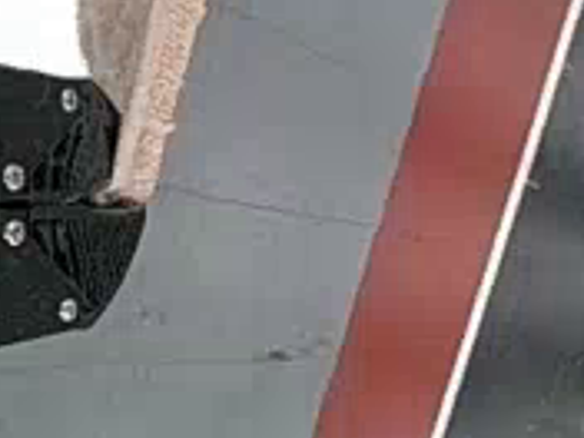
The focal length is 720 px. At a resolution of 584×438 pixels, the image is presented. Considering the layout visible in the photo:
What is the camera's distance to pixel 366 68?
6.749 feet

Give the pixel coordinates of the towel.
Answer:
(167, 21)

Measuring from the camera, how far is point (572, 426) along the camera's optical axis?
461.6cm

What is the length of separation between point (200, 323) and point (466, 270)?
134.8 cm

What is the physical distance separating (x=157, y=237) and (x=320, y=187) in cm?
53.9

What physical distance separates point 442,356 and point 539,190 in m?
0.883

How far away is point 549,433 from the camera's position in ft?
14.119

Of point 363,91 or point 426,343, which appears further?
point 426,343

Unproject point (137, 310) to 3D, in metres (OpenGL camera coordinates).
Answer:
(-0.355, -0.214, -1.758)

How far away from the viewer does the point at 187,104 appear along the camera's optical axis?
5.472 feet

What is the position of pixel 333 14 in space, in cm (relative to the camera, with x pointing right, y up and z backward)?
(11.4, 54.1, -189.7)

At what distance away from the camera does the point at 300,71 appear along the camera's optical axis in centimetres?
188.3

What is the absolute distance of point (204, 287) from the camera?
1.880 metres

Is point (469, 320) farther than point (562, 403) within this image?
No

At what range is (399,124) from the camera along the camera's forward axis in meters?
2.255

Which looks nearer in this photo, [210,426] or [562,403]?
[210,426]

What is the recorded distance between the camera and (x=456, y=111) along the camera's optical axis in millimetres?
2468

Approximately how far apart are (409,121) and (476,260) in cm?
88.0
